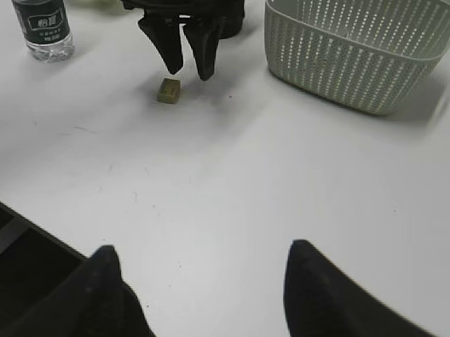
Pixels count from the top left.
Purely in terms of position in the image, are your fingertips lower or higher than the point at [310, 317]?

Higher

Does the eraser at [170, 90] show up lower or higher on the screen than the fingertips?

Higher

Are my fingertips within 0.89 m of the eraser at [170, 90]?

Yes

